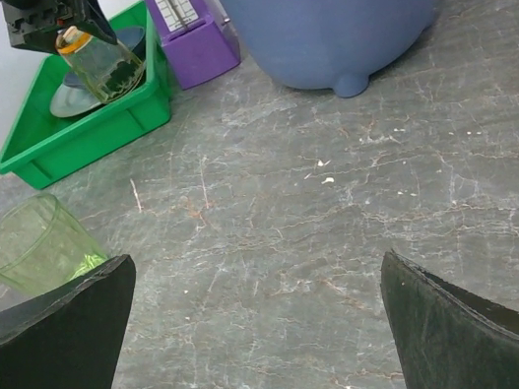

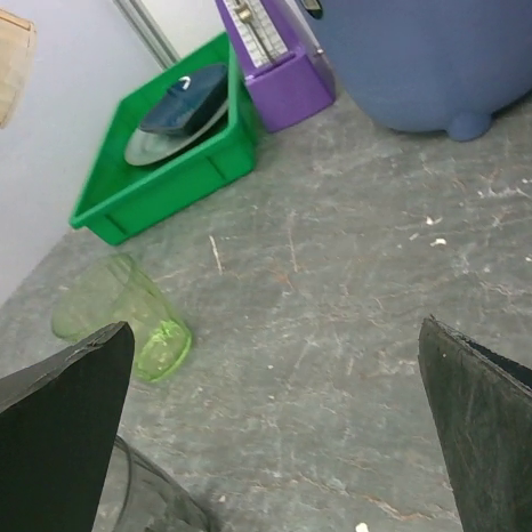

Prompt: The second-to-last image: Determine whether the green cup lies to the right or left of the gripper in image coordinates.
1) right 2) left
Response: 2) left

